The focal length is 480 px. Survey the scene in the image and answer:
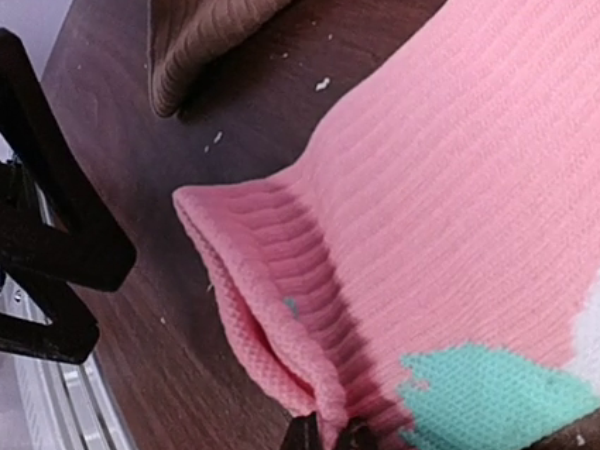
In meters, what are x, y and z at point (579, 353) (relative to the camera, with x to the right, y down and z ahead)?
(0.042, 0.020, 0.062)

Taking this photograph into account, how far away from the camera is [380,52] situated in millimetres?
115

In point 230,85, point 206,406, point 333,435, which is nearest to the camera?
point 333,435

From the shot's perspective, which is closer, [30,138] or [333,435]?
[333,435]

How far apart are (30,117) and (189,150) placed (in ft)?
0.246

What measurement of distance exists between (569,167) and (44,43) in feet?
2.190

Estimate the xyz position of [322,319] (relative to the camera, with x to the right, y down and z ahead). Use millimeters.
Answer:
(5, 20, 99)

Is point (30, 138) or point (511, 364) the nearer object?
point (511, 364)

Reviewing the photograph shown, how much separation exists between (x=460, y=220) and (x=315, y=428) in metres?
0.048

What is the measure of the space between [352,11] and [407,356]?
9.4 cm

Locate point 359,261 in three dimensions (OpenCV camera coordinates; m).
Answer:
(0.012, 0.008, 0.099)

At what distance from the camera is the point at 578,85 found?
0.220ft

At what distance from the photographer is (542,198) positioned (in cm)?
7.1

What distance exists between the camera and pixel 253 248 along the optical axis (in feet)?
0.342

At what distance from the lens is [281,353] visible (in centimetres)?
9.8

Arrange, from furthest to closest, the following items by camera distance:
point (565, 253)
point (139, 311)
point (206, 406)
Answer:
point (139, 311)
point (206, 406)
point (565, 253)

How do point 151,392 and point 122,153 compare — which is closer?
point 151,392

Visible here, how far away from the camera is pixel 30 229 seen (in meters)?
0.098

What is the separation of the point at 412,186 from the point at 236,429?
89 millimetres

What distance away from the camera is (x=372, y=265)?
3.78 inches

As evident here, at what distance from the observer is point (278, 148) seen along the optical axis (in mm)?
138

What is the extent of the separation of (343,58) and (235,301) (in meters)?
0.070

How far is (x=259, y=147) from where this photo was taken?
14.5 cm
